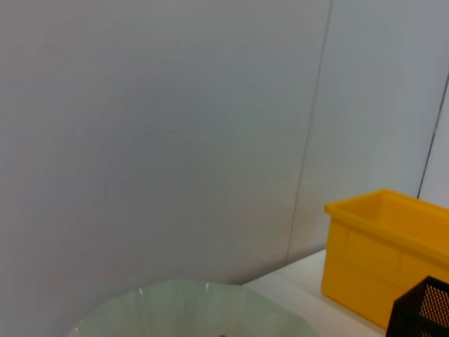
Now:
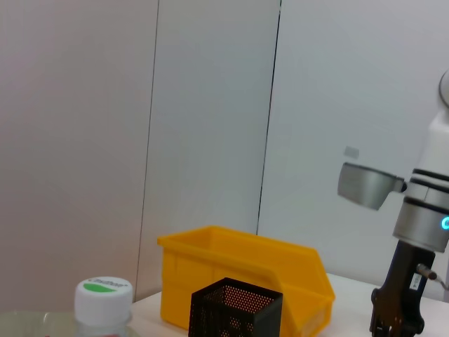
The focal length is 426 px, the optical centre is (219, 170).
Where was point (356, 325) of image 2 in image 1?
out of view
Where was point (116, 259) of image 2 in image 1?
[271, 219]
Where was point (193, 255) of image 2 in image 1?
[373, 233]
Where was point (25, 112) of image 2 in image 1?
[189, 54]
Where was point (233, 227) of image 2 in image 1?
[396, 183]
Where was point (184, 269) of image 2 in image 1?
[357, 246]
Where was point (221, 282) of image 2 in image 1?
[423, 282]
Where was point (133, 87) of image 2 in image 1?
[307, 15]
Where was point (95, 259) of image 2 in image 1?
[251, 220]
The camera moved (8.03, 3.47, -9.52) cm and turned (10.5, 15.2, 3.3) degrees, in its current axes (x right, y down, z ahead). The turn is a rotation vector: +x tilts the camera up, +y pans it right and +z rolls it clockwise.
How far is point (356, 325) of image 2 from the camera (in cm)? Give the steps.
Same point in image 1: out of view, so can't triangulate
Estimated depth ~ 65.6 cm
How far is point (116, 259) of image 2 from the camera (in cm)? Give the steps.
Same point in image 1: (271, 219)
Lens distortion: small
Without the rotation = (271, 219) rotated by (-10.5, -15.2, -3.3) degrees = (162, 301)
Parallax in x = 162 - 116 = 46 px
Pixels from centre = 162 - 219 = -57 px
Depth = (focal length * move right - pixels from centre * move ahead) / parallax = (426 * 8.03 - (-57) * (-9.52)) / 46 = (3420.78 - 542.64) / 46 = 2878.14 / 46 = 62.6 cm
